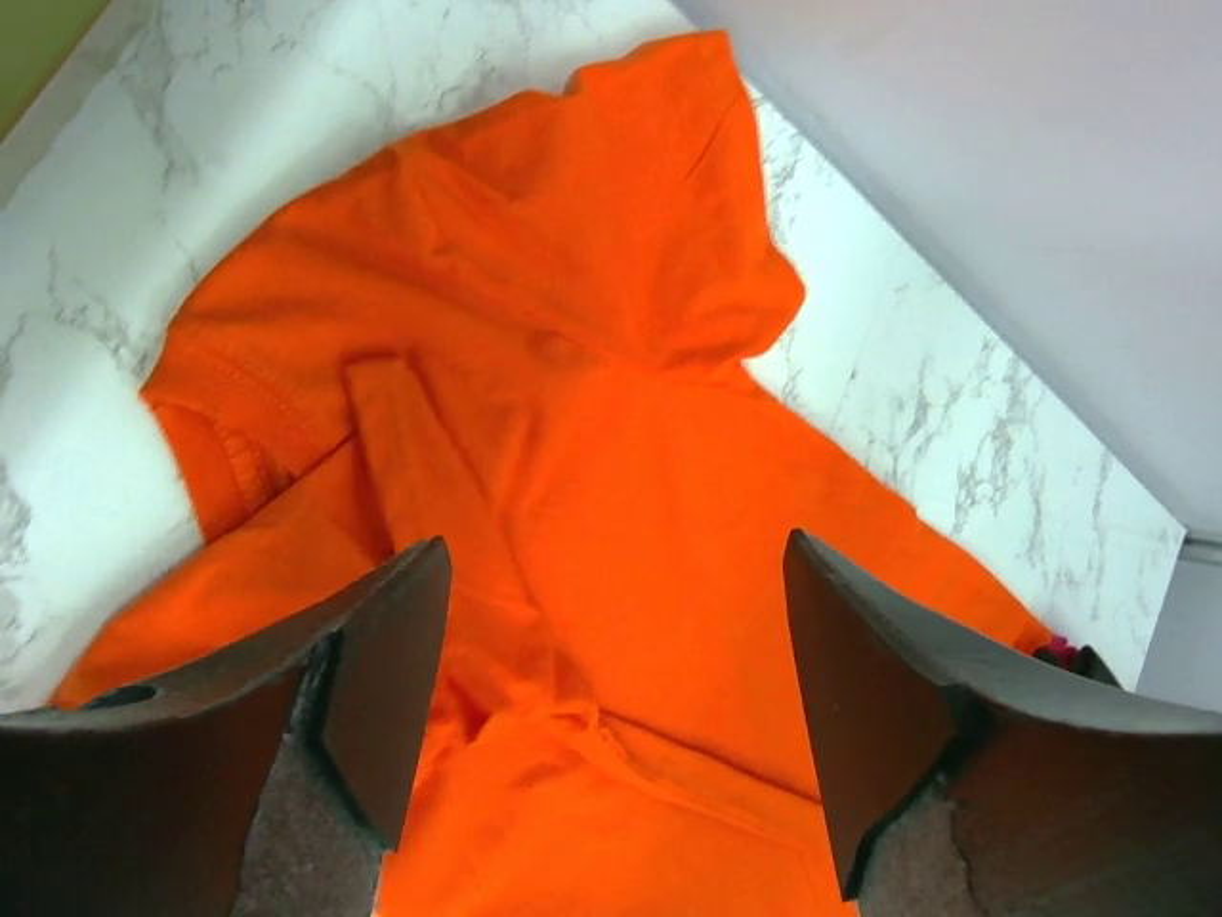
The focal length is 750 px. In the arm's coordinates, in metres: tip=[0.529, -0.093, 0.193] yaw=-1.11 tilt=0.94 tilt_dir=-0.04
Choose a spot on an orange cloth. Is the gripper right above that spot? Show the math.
Orange cloth: at (478, 344)
Spot straight below the gripper: (386, 477)
Gap right in the image: about 0.039 m
Gap up in the image: about 0.051 m
Image right, in the arm's axes = (cos(yaw), sin(yaw)) = (cos(-1.11), sin(-1.11)) = (0.445, -0.896)
Image up, in the arm's axes = (-sin(yaw), cos(yaw)) = (0.896, 0.445)
Move = gap right * image right + gap up * image up = 0.039 * (0.445, -0.896) + 0.051 * (0.896, 0.445) = (0.063, -0.012) m
Target = tip + move = (0.529, -0.093) + (0.063, -0.012) = (0.592, -0.105) m
Length of the move = sqrt(0.063^2 + (-0.012)^2) = 0.064 m
Lined up (within 0.02 m)? 0.064 >= 0.02, so no
